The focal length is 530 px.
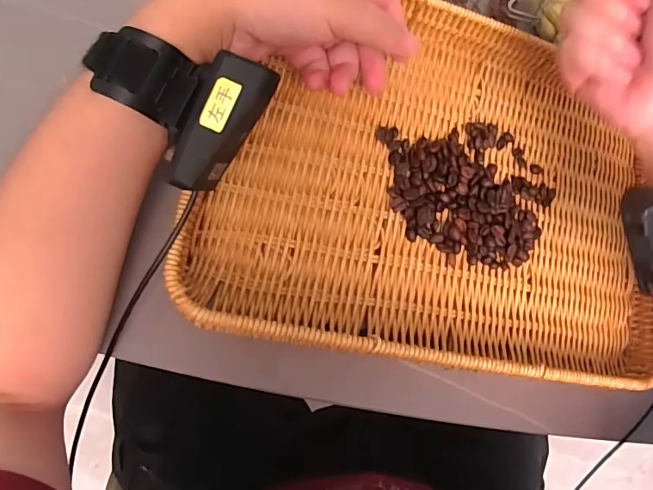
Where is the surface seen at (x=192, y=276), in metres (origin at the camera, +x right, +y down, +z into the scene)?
(-0.082, 0.018, 0.316)

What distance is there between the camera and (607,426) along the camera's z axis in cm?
35.3

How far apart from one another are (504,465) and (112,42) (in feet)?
1.80

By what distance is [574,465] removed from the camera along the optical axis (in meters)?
1.19

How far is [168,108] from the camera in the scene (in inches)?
9.70

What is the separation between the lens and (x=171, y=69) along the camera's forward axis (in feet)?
0.78

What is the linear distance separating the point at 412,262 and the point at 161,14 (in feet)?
0.72

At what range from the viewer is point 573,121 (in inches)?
15.72

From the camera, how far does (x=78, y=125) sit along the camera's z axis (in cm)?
22.1

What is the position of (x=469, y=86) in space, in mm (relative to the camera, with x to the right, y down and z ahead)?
(106, -124, 384)

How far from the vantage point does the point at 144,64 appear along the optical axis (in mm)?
228

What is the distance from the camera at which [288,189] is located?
338mm

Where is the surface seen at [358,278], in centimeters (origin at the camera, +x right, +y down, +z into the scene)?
(2.0, 2.1, 33.5)

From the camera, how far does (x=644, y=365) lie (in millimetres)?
344
